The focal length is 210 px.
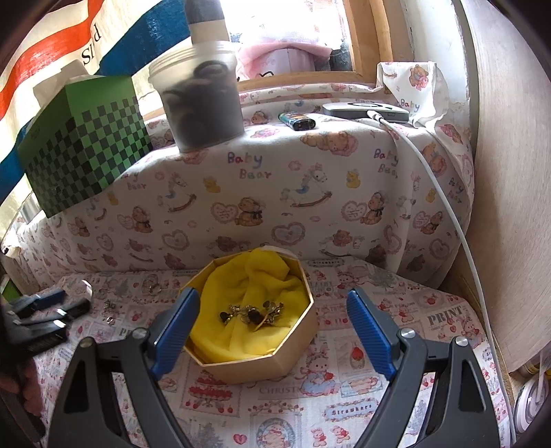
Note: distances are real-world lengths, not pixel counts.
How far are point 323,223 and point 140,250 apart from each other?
239 mm

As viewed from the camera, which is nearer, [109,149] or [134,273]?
[109,149]

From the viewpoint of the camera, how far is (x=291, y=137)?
0.543ft

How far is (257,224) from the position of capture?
22.1cm

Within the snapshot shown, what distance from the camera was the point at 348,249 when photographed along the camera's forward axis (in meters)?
0.24

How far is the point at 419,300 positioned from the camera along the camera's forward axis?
0.605 feet

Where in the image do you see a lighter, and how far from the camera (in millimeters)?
[298,121], 174 millimeters

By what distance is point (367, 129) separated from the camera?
0.520 ft

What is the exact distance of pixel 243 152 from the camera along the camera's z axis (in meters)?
0.17

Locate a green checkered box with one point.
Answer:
(83, 152)

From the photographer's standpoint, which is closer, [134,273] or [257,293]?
[257,293]

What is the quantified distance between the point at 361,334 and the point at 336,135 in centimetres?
15.1

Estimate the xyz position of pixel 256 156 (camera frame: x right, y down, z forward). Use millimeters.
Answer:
(-15, -64, 171)

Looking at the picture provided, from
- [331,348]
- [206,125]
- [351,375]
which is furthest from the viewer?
[206,125]

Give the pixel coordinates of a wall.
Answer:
(510, 172)

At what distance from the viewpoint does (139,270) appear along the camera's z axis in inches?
10.85

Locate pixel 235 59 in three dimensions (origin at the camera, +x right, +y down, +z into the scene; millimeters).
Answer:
(-39, -175, 158)

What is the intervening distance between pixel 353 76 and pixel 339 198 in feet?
0.74

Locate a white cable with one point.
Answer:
(428, 171)

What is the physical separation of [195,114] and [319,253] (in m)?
0.20

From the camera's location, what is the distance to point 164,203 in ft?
0.67

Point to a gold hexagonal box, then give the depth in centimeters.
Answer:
(276, 358), 11.9 centimeters
